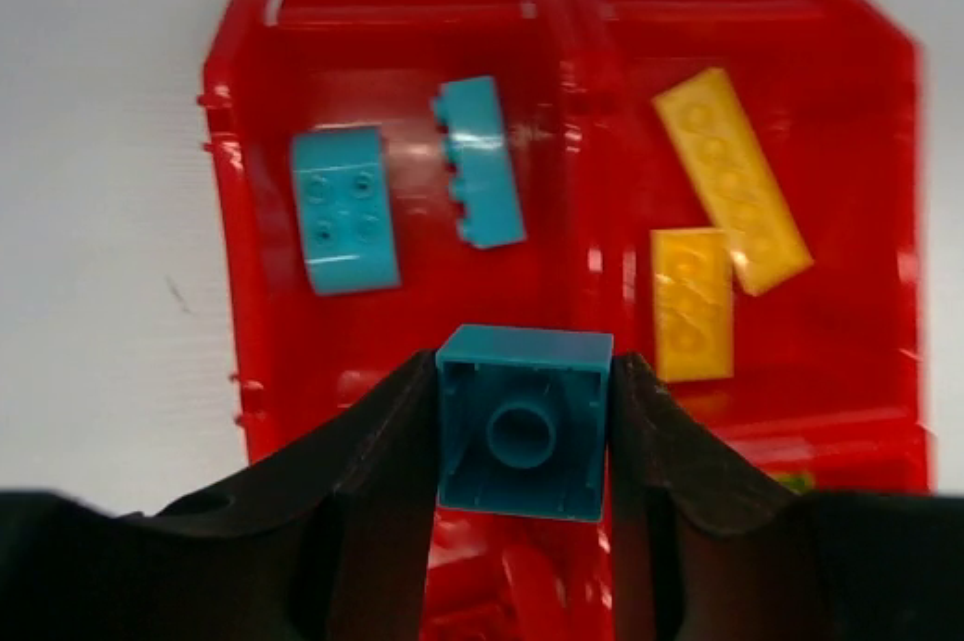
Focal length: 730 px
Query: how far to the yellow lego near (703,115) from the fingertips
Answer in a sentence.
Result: The yellow lego near (703,115) lies roughly 194 millimeters from the fingertips.
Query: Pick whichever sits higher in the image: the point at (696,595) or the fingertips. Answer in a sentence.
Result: The fingertips are higher in the image.
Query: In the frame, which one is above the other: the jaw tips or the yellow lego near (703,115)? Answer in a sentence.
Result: The yellow lego near (703,115) appears above the jaw tips in the frame.
